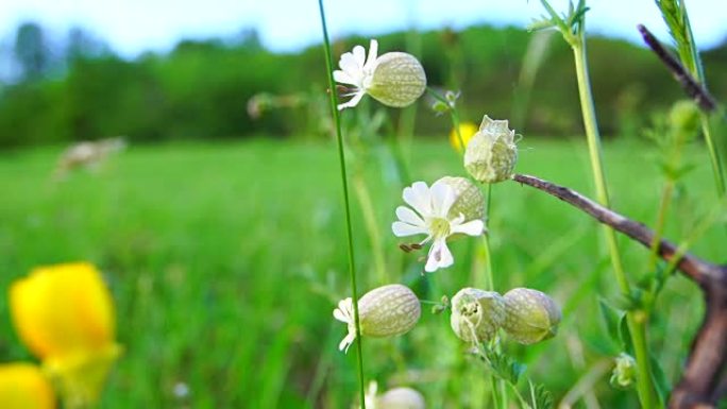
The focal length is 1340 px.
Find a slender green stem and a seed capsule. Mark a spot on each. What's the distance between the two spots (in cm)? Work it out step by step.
Slender green stem: at (596, 157), depth ≈ 31.0 cm
Seed capsule: at (381, 312), depth ≈ 32.2 cm
Offset across the image ≈ 6.2 cm
Depth offset = 32.2 - 31.0 = 1.2 cm
Distance = √(offset across the image² + depth offset²) = √(6.2² + 1.2²) = 6.3 cm
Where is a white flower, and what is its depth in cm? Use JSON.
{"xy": [381, 77], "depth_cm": 32.8}
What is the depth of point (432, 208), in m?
0.306
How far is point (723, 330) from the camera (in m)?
0.239
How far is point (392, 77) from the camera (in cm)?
32.8
